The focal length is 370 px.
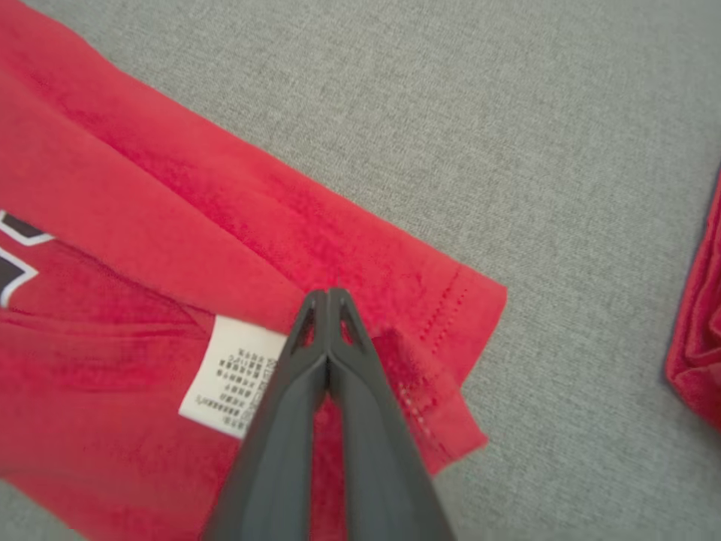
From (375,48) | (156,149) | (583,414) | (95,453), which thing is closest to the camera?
(95,453)

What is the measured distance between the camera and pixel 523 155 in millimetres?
165

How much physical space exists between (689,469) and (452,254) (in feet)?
0.375

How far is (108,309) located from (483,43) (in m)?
0.198

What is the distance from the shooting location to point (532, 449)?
5.28 inches

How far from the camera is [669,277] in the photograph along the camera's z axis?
0.534 feet

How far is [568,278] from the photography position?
6.02 inches

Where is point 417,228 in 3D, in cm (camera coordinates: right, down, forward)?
(2.1, -1.6, 14.6)

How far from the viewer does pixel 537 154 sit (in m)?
0.167

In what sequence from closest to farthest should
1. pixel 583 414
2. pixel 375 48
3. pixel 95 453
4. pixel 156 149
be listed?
pixel 95 453 < pixel 156 149 < pixel 583 414 < pixel 375 48

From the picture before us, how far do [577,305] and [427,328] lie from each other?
69 millimetres

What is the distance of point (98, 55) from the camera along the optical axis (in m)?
0.125

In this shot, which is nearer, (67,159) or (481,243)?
(67,159)

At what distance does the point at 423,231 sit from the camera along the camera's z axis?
14.6 cm

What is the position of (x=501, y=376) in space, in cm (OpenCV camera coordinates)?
(4.9, 3.8, 13.8)

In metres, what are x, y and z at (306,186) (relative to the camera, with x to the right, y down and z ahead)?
(-0.019, -0.030, 0.130)

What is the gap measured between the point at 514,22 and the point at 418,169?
0.106 metres

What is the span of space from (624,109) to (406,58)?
0.351 feet

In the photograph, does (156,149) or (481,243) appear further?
(481,243)

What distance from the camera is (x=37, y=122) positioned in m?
0.109

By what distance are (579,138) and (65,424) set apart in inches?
8.84

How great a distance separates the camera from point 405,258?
0.414ft

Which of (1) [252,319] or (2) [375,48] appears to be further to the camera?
(2) [375,48]
